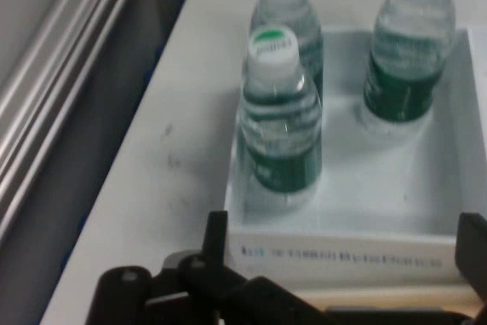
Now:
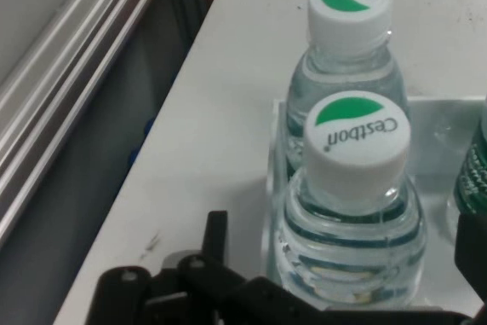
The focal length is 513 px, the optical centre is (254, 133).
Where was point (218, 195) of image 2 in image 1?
[211, 98]
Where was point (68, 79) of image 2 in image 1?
[95, 13]
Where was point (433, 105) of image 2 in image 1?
[353, 34]
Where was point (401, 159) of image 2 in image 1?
[293, 61]
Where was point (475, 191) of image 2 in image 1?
[371, 91]
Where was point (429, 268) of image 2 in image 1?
[348, 142]
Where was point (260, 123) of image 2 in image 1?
[242, 47]
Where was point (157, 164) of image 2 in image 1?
[168, 76]
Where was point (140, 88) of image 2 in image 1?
[149, 19]
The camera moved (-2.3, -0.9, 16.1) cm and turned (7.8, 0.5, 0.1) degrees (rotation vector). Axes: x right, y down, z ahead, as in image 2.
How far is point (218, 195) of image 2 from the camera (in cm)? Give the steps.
In image 1: (211, 98)
Lens distortion: small
Without the rotation = (211, 98) rotated by (-7.8, -0.5, -0.1) degrees = (206, 168)
Disparity in y = 168 - 195 = -27 px
Pixels from centre = 168 - 133 = 35 px
Depth = (focal length × move down - pixels from centre × move ahead) / disparity = (513 × (-0.9) - 35 × 16.1) / (-27) = (-461.7 - 563.5) / (-27) = -1025.2 / (-27) = 38.0 cm
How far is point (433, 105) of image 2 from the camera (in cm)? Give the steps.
In image 1: (353, 34)
Lens distortion: small
Without the rotation = (353, 34) rotated by (-7.8, -0.5, -0.1) degrees = (347, 105)
Disparity in x = 347 - 433 = -86 px
Pixels from centre = 347 - 254 = 93 px
Depth = (focal length × move right - pixels from centre × move ahead) / disparity = (513 × (-2.3) - 93 × 16.1) / (-86) = (-1179.9 - 1497.3) / (-86) = -2677.2 / (-86) = 31.1 cm
